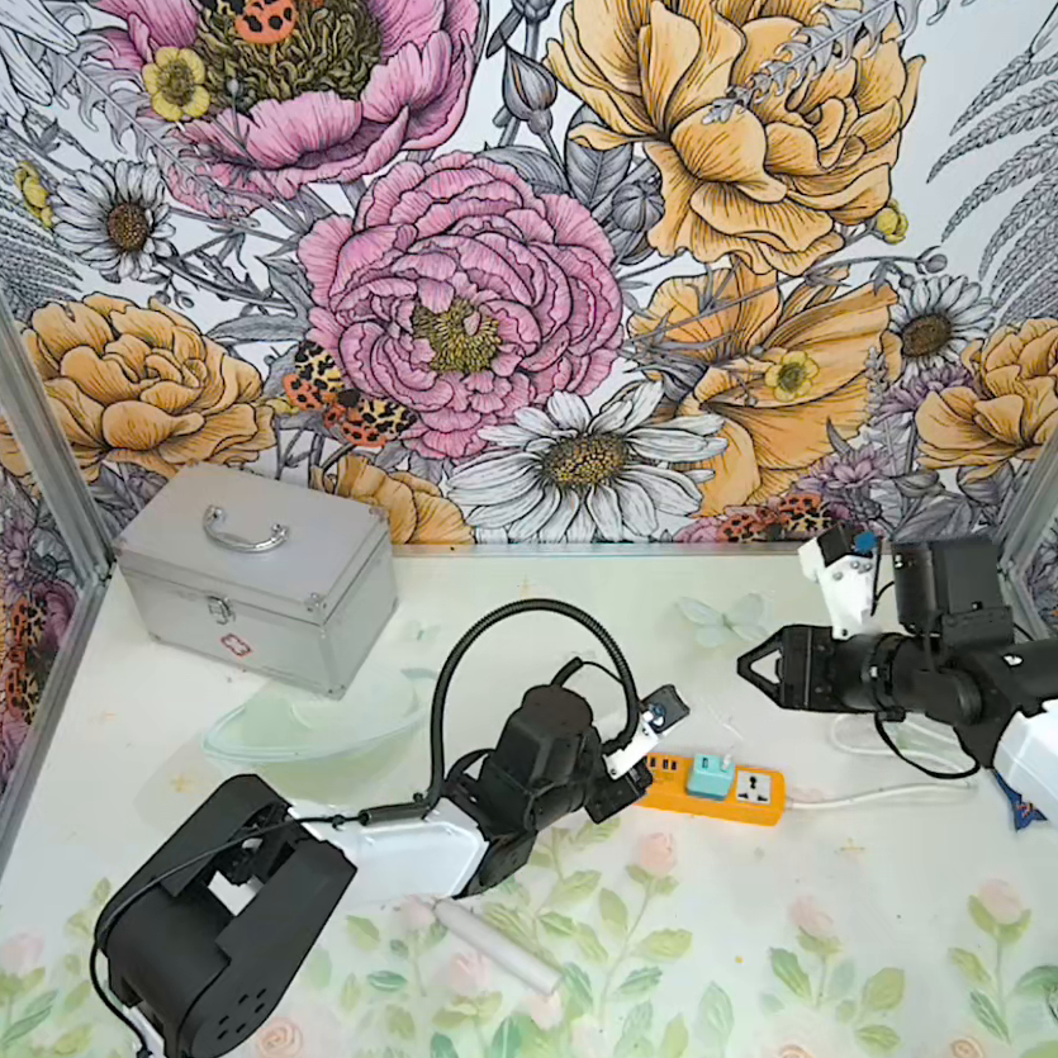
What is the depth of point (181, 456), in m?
1.148
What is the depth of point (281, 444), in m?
1.152
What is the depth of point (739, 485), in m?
1.205
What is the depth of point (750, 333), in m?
1.037
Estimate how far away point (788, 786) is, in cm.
100.4
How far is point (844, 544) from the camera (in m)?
0.743
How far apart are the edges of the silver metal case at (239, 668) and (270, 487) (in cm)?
20.6
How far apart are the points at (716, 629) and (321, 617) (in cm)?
48.7
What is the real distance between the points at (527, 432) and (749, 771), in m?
0.465
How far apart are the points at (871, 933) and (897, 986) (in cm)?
6.4
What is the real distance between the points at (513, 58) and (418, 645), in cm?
61.0
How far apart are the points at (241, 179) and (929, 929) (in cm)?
96.8
